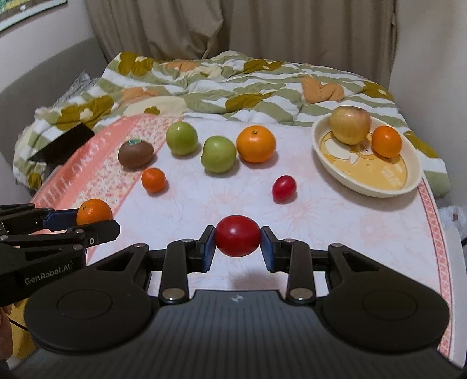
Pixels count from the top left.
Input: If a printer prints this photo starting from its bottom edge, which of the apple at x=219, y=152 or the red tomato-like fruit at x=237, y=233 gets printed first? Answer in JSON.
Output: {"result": "the red tomato-like fruit"}
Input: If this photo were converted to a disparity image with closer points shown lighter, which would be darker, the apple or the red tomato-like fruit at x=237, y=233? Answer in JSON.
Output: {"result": "the apple"}
